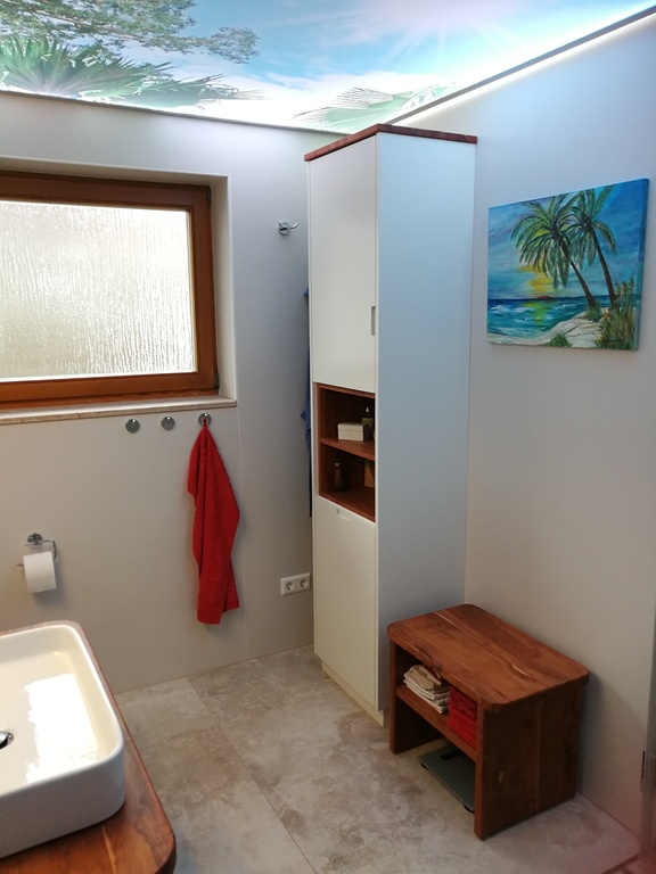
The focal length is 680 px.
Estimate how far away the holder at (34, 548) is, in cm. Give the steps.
Edge pixels: (17, 564), (55, 541)
Real span ≈ 16.5 cm
Span in pixels = √((55 - 17)² + (564 - 541)²) = 44 px
Depth = focal length · real span / span in pixels = 680 · 16.5 / 44 = 255.0 cm
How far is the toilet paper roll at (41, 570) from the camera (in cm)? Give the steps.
Edge pixels: (37, 552), (42, 592)
Real span ≈ 15.2 cm
Span in pixels = √((42 - 37)² + (592 - 552)²) = 40 px
Depth = focal length · real span / span in pixels = 680 · 15.2 / 40 = 258.4 cm
